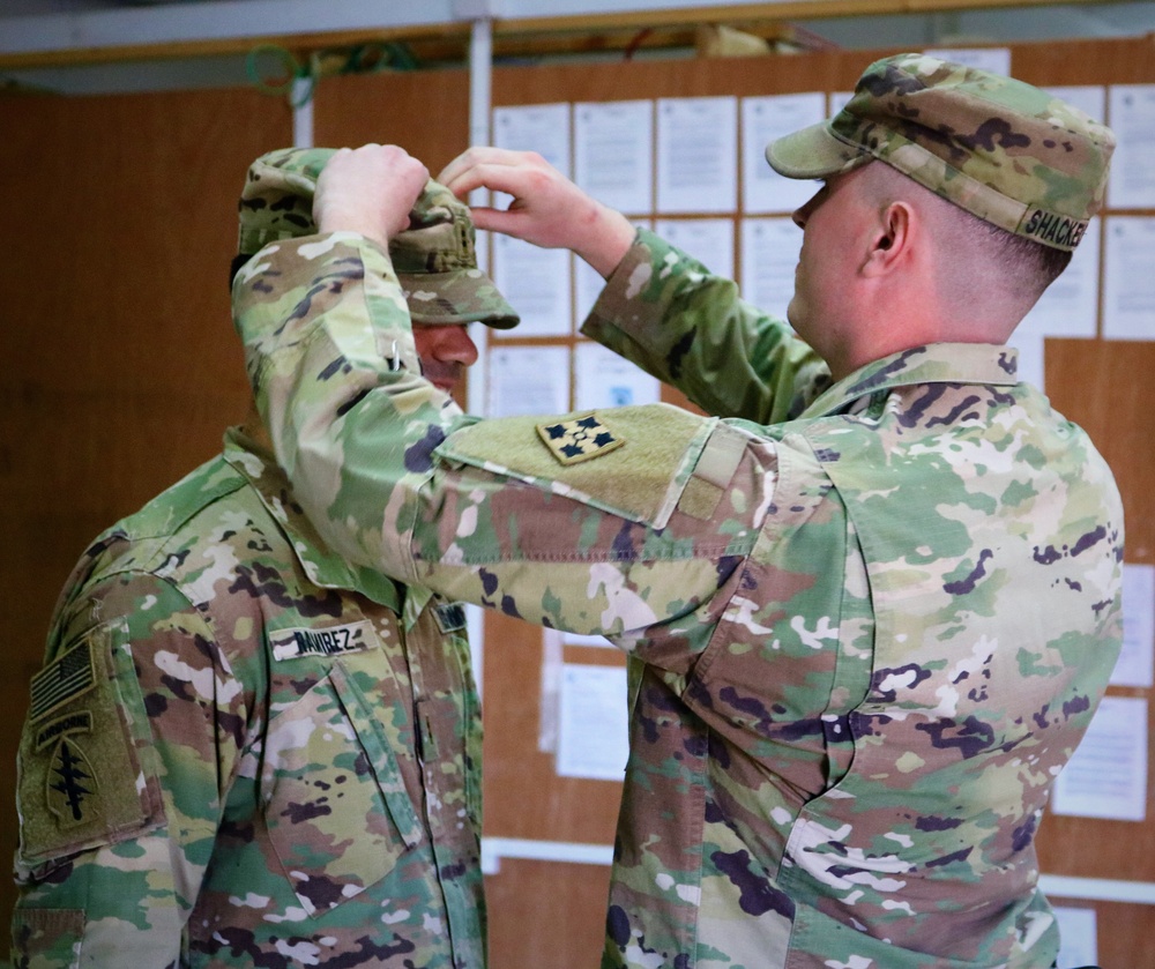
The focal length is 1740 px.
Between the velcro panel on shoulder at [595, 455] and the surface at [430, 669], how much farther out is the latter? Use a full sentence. From the viewpoint, the surface at [430, 669] is farther than the velcro panel on shoulder at [595, 455] by approximately 0.26 m.
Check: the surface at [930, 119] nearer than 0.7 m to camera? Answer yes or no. No.
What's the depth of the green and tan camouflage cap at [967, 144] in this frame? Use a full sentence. The green and tan camouflage cap at [967, 144] sits 1.36 m from the camera.
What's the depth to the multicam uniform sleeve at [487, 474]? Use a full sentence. The estimated depth of the multicam uniform sleeve at [487, 474] from the camera is 1.28 m.
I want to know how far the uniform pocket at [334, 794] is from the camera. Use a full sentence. Looking through the camera, the uniform pocket at [334, 794] is about 1.42 m away.
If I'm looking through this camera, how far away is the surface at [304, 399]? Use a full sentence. Measured from the camera, the surface at [304, 399] is 1.30 m away.
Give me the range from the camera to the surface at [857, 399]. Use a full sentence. The camera sees the surface at [857, 399] at a depth of 1.41 m.
